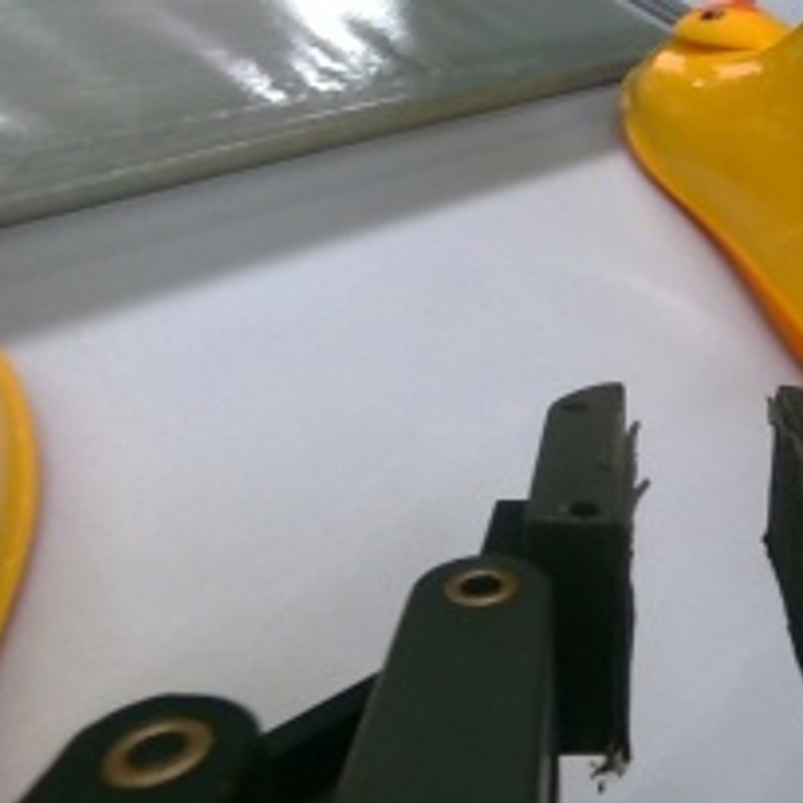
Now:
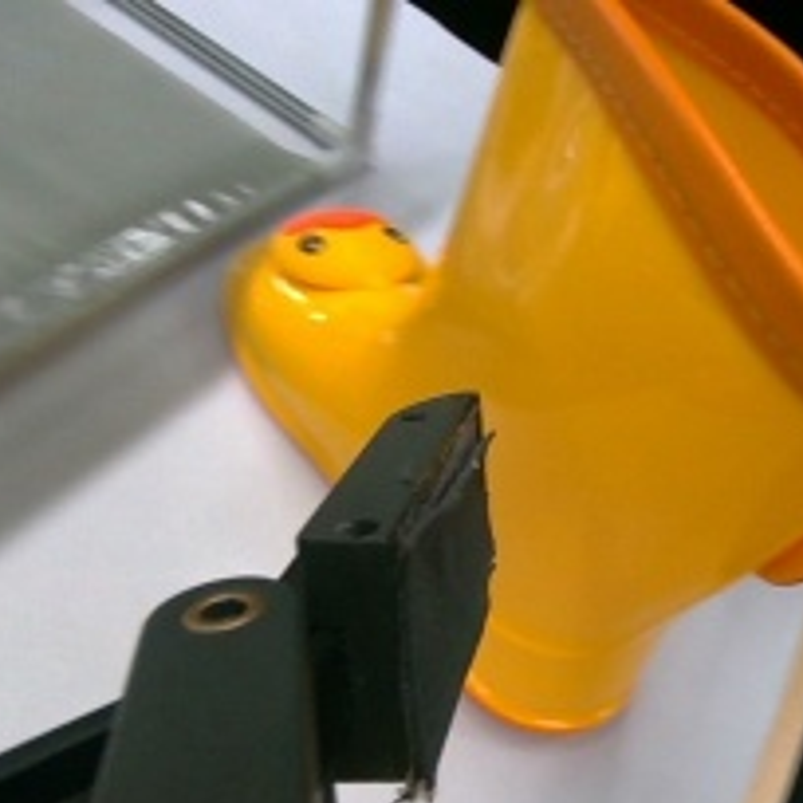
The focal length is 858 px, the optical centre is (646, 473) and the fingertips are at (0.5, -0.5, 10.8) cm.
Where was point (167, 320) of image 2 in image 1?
[566, 115]
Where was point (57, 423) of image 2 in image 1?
[471, 153]
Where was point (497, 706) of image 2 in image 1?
out of view
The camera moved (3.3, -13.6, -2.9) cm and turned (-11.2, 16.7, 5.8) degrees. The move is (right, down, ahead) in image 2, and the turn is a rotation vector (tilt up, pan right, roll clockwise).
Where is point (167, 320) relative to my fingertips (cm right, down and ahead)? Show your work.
Same point in image 1: (566, 115)
Lens distortion: small
With the camera's turn undone = (566, 115) rotated by (11.2, -16.7, -5.8) degrees = (218, -120)
Disparity in y = -120 - 320 = -440 px
Pixels from centre = -120 - 473 = -593 px
Depth = (focal length · move down - pixels from centre · move ahead) / disparity = (858 · (-13.6) - (-593) · (-2.9)) / (-440) = (-11668.8 - 1719.7) / (-440) = -13388.5 / (-440) = 30.4 cm
Right of the camera ≈ -17.1 cm
Down from the camera ≈ -5.5 cm
From the fingertips = (right, down, depth) - fingertips = (-17.1, -5.5, 30.4) - (0.5, -0.5, 10.8) = (-17.6, -5.0, 19.6) cm
Would the fingertips close on that exact spot? no
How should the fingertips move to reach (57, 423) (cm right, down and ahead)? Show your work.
Same point in image 1: (471, 153)
Lens distortion: small
With the camera's turn undone = (471, 153) rotated by (11.2, -16.7, -5.8) degrees = (97, -75)
Disparity in y = -75 - 423 = -498 px
Pixels from centre = -75 - 473 = -548 px
Depth = (focal length · move down - pixels from centre · move ahead) / disparity = (858 · (-13.6) - (-548) · (-2.9)) / (-498) = (-11668.8 - 1589.2) / (-498) = -13258 / (-498) = 26.6 cm
Right of the camera ≈ -18.4 cm
Down from the camera ≈ -1.6 cm
From the fingertips = (right, down, depth) - fingertips = (-18.4, -1.6, 26.6) - (0.5, -0.5, 10.8) = (-18.9, -1.1, 15.8) cm
Would the fingertips close on that exact spot? no
